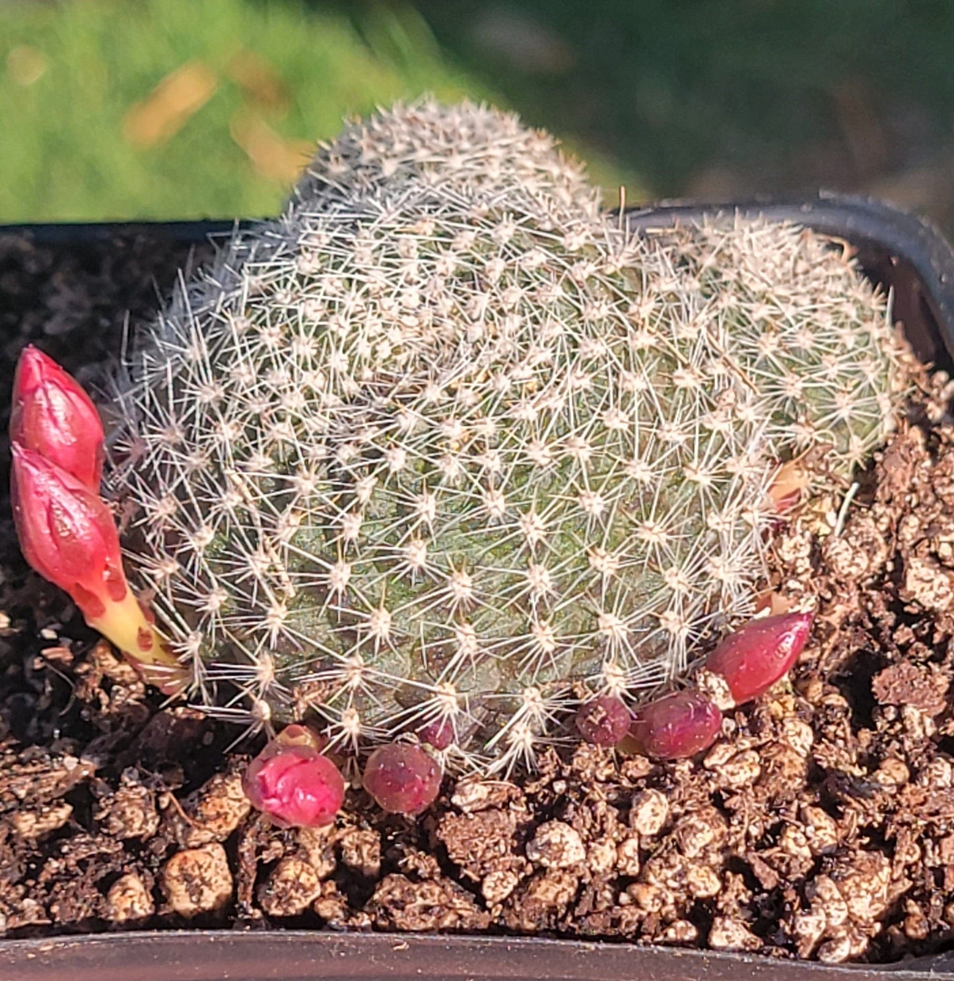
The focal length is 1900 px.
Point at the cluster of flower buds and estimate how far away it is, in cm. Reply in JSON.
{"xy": [74, 511], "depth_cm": 14.7}
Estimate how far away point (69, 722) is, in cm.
16.7
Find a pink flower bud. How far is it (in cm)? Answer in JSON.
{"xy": [66, 533], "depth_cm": 14.7}
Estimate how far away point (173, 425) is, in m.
0.155
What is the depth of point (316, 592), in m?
0.150
